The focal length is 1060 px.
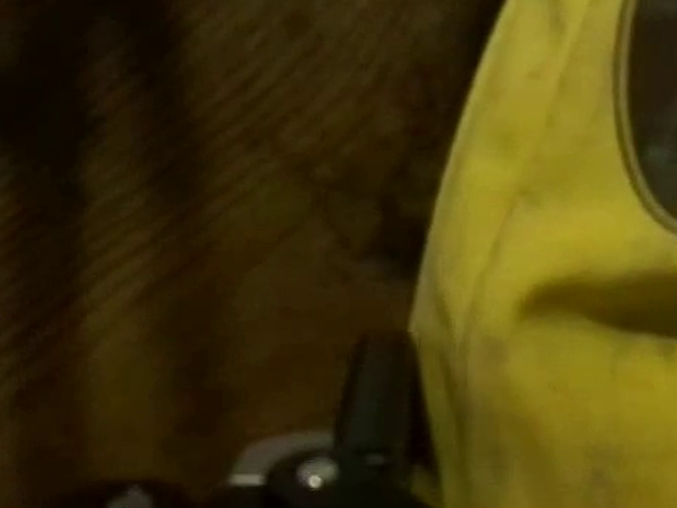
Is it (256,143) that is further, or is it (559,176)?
(256,143)

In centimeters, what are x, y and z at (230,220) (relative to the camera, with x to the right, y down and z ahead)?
(-1.7, -0.6, 18.0)

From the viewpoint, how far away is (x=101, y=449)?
0.187 meters

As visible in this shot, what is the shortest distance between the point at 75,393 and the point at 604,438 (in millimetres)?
91

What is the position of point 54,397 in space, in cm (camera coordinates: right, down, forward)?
(-4.7, 2.4, 18.6)

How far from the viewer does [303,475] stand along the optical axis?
0.381 feet

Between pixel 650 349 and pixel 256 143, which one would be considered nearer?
pixel 650 349

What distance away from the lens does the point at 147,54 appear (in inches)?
7.00

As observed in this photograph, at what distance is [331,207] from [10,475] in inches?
2.80

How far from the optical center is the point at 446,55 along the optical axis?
17.2 centimetres

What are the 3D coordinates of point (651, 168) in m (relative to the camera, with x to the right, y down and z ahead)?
(0.041, -0.011, 0.136)

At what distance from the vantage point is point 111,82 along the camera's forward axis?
179mm

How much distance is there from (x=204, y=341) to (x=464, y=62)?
0.208ft

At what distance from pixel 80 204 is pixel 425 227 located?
0.056m

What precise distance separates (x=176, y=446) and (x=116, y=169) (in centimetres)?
4.7

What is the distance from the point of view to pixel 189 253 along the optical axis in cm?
18.1

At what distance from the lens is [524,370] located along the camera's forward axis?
0.468 feet

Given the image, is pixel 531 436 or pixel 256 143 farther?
pixel 256 143

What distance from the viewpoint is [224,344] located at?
182mm

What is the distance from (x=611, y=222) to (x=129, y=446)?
93 millimetres

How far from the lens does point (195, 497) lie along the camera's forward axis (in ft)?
0.609
